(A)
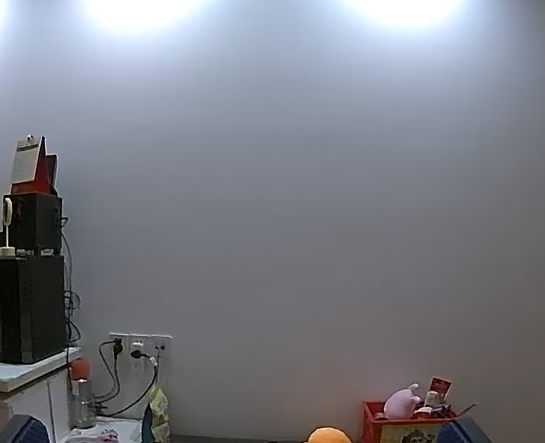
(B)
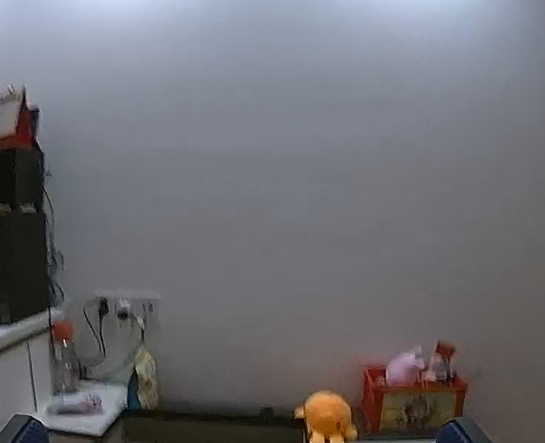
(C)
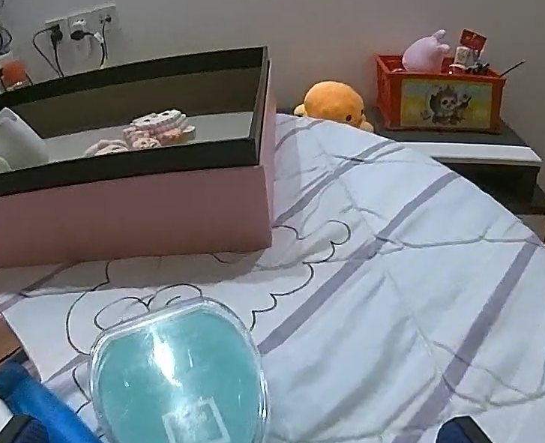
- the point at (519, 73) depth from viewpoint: 4.1 feet
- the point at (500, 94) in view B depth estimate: 5.1 feet
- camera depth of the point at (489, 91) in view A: 5.5 feet
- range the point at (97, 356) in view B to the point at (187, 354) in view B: 1.1 feet
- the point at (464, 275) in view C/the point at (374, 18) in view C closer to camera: The point at (464, 275) in view C
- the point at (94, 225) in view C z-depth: 0.7 feet
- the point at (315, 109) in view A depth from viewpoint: 5.6 feet
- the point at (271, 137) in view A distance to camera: 5.6 feet
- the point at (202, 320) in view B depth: 5.1 feet
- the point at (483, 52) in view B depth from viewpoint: 5.1 feet
